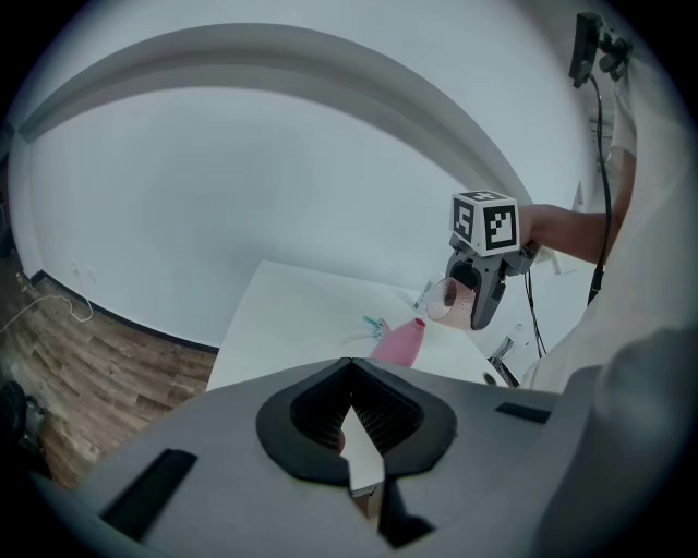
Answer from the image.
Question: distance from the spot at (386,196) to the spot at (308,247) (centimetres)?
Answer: 35.8 centimetres.

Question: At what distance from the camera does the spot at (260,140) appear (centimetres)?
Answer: 39.5 centimetres.

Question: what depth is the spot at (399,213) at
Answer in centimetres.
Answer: 61.5 centimetres.

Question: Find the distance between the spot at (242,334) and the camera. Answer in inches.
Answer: 11.6 inches.

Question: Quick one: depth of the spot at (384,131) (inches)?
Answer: 17.9 inches.

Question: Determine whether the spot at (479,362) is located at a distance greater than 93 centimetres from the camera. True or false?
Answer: False.

